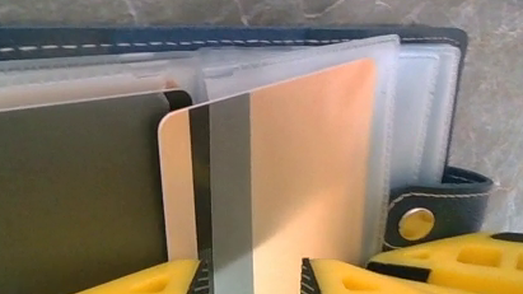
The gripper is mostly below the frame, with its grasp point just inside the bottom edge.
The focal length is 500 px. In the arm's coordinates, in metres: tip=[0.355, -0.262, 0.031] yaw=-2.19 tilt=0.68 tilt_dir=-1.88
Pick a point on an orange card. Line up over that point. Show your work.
Orange card: pixel (311, 173)
Where the gripper would land: (235, 267)
Error right in the image ~ 0.021 m
Error up in the image ~ 0.014 m
Image right, in the arm's axes = (cos(yaw), sin(yaw)) = (cos(-2.19), sin(-2.19)) = (-0.580, -0.814)
Image up, in the arm's axes = (-sin(yaw), cos(yaw)) = (0.814, -0.580)
Move = error right * image right + error up * image up = 0.021 * (-0.580, -0.814) + 0.014 * (0.814, -0.580) = (-0.001, -0.025) m
Goal = tip + move = (0.355, -0.262) + (-0.001, -0.025) = (0.354, -0.287) m
Distance to move = sqrt((-0.001)**2 + (-0.025)**2) = 0.025 m
Lined up to begin with (within 0.02 m)? 0.025 >= 0.02, so no
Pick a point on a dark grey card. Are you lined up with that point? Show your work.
Dark grey card: pixel (0, 224)
Where the gripper would land: (235, 267)
Error right in the image ~ -0.039 m
Error up in the image ~ 0.022 m
Image right, in the arm's axes = (cos(yaw), sin(yaw)) = (cos(-2.19), sin(-2.19)) = (-0.580, -0.814)
Image up, in the arm's axes = (-sin(yaw), cos(yaw)) = (0.814, -0.580)
Move = error right * image right + error up * image up = -0.039 * (-0.580, -0.814) + 0.022 * (0.814, -0.580) = (0.041, 0.019) m
Goal = tip + move = (0.355, -0.262) + (0.041, 0.019) = (0.396, -0.243) m
Distance to move = sqrt(0.041**2 + 0.019**2) = 0.045 m
Lined up (within 0.02 m)? 0.045 >= 0.02, so no
